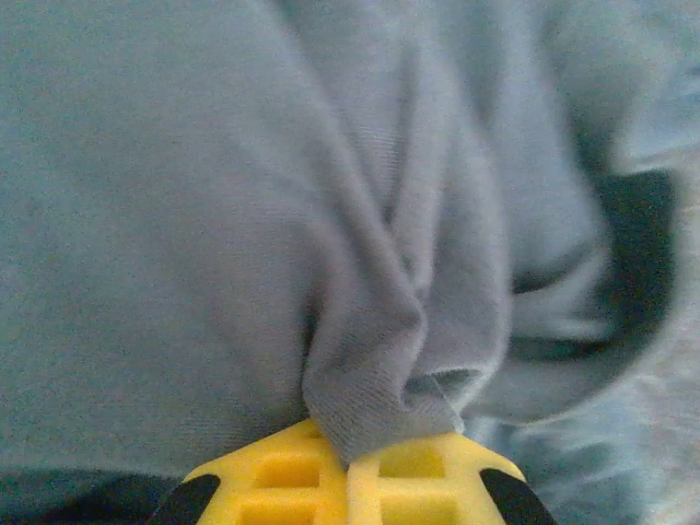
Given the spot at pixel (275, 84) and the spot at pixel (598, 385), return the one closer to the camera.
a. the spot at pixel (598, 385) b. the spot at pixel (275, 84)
b. the spot at pixel (275, 84)
